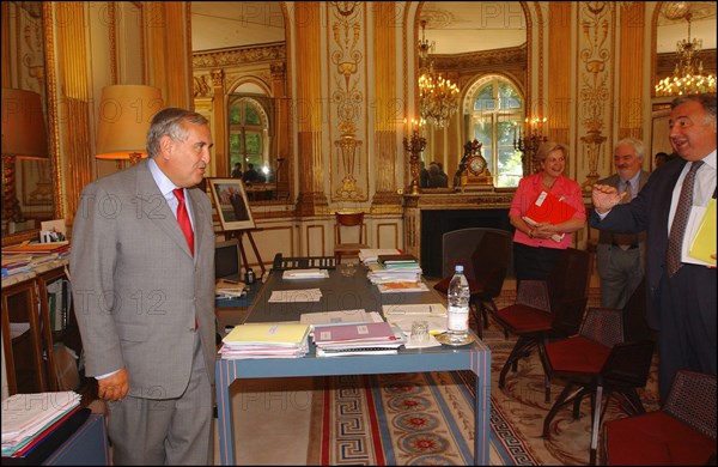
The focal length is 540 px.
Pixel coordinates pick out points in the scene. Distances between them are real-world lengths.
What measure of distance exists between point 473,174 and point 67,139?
544 centimetres

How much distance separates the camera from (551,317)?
367 centimetres

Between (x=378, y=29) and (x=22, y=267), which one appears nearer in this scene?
(x=22, y=267)

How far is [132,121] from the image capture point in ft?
12.8

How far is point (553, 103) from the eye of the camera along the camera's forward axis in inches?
307

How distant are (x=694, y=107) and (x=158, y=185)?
184 centimetres

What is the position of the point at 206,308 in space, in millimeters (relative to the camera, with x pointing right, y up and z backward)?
(-584, -286, -2072)

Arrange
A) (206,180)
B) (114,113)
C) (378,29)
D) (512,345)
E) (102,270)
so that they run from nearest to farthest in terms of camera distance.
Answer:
1. (102,270)
2. (114,113)
3. (512,345)
4. (206,180)
5. (378,29)

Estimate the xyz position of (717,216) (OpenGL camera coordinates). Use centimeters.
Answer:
(88, 4, -134)

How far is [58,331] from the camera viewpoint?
332cm

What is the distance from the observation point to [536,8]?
25.9 feet

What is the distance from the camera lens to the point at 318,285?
3316mm

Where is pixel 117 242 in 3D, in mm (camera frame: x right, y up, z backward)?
(-830, -31, -1864)

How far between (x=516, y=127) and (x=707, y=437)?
6.69 metres

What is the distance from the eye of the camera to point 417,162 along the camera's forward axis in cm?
779

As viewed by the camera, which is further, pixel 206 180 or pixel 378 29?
pixel 378 29

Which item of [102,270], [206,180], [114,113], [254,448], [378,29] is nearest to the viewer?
[254,448]

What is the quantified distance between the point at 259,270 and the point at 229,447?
5.86 metres

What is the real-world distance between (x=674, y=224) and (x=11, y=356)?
3.05 metres

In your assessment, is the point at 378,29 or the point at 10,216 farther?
the point at 378,29

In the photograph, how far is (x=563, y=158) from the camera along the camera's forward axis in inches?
158

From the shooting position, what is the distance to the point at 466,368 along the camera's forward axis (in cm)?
199

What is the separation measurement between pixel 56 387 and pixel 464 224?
5854 millimetres
